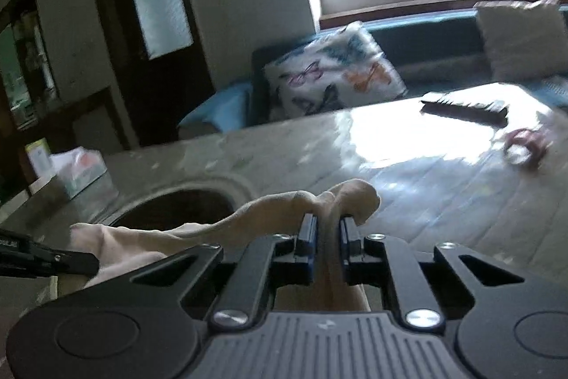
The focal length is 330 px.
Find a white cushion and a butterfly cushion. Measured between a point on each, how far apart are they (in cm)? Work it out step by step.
White cushion: pixel (525, 38), depth: about 156.5 cm
Butterfly cushion: pixel (331, 76), depth: about 161.3 cm
Gap across the image: about 115.0 cm
Depth gap = 161.3 - 156.5 = 4.8 cm
Distance = sqrt(gap across the image^2 + depth gap^2) = sqrt(115.0^2 + 4.8^2) = 115.1 cm
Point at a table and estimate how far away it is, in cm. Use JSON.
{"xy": [481, 204], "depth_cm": 30.4}
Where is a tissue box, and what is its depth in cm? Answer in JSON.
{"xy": [81, 175], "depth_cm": 56.7}
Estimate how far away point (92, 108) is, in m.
2.182
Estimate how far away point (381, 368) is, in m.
0.044
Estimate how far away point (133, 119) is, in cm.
238.8
